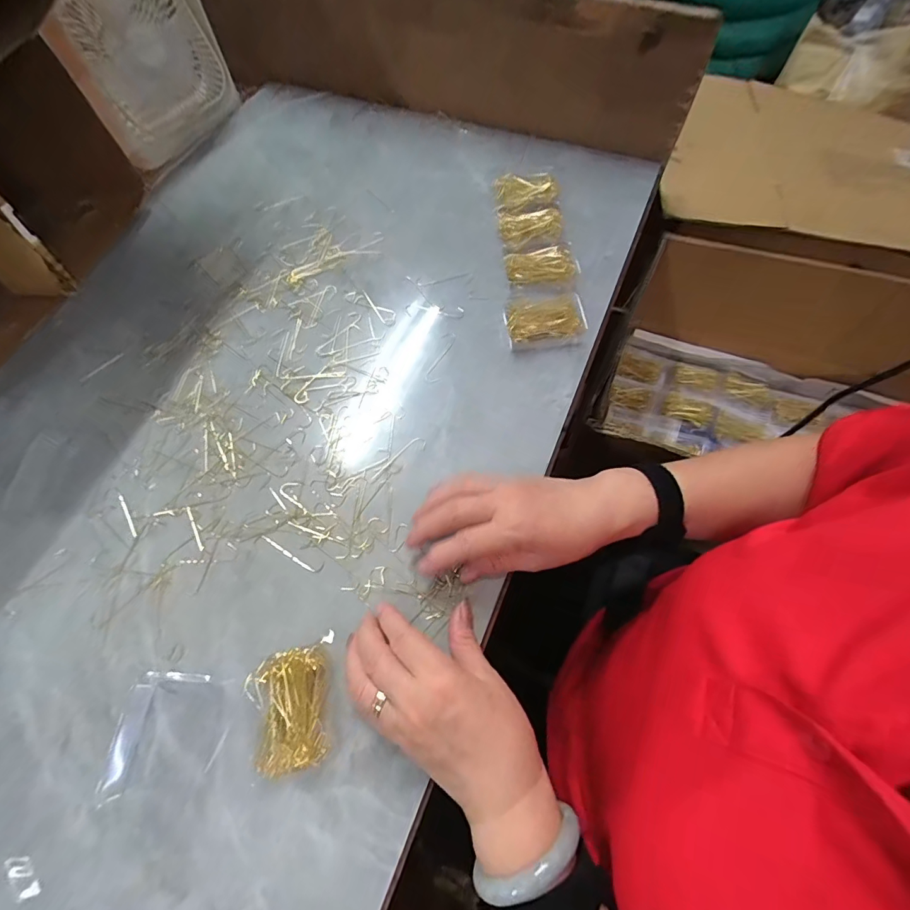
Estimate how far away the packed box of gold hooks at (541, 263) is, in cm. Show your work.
Opposite edges: (505, 271), (577, 264)
Actual span ~ 7.7 cm
Span in pixels = sqrt((577 - 505)**2 + (271 - 264)**2) = 72 px
Focal length ~ 440 px
Distance from the camera = focal length * actual span / span in pixels = 440 * 7.7 / 72 = 47.1 cm
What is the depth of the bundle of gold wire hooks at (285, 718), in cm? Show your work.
Opposite edges: (290, 649), (290, 774)
Actual span ~ 8.7 cm
Span in pixels = 774 - 649 = 125 px
Distance from the camera = focal length * actual span / span in pixels = 440 * 8.7 / 125 = 30.6 cm
